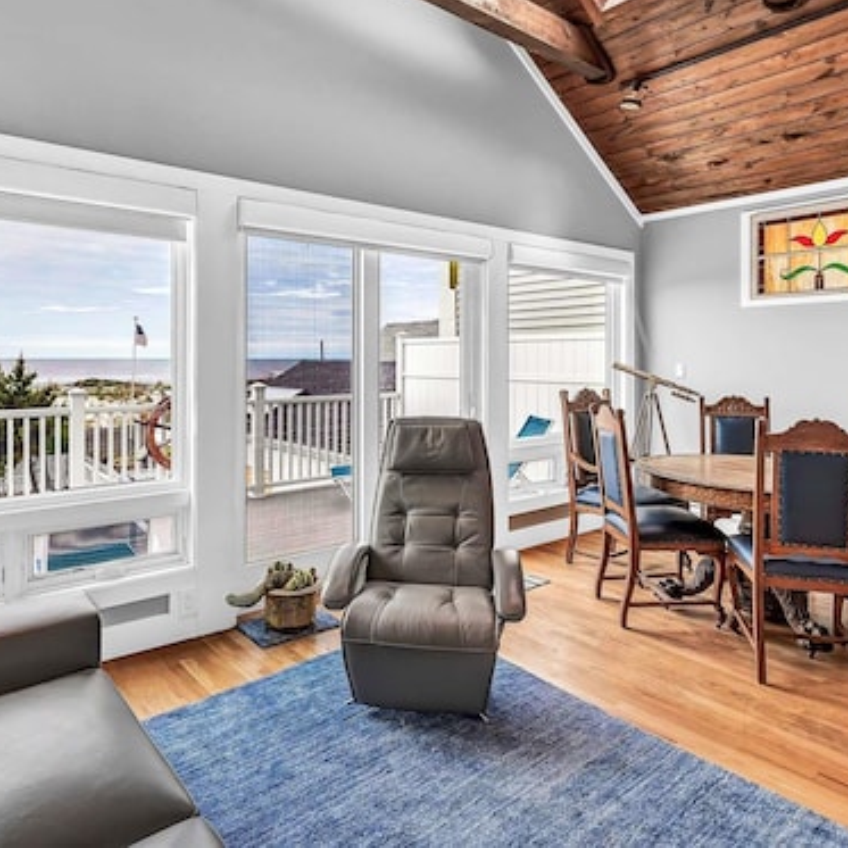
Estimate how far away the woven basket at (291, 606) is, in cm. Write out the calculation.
Edges: (263, 609), (317, 609)
True size ≈ 26.6 cm
Apparent size = 317 − 263 = 54 px
Focal length ≈ 670 px
Distance = focal length × true size ÷ apparent size = 670 × 26.6 ÷ 54 = 330.0 cm
